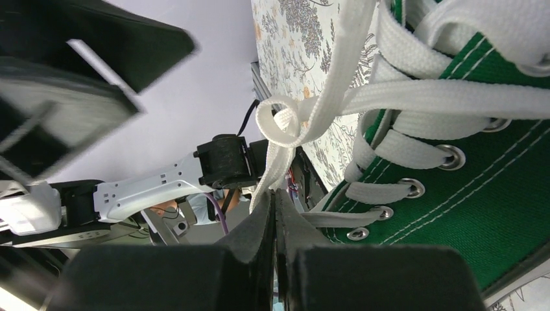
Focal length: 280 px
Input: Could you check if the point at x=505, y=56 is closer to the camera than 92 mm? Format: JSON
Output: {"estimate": true}
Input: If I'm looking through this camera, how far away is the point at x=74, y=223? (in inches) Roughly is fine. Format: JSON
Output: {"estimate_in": 17}
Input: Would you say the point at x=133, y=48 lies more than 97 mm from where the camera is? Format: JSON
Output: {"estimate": true}
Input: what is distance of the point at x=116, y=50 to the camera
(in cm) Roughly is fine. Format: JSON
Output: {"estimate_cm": 17}
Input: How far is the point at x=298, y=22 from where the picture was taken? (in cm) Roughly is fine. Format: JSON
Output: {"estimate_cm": 30}
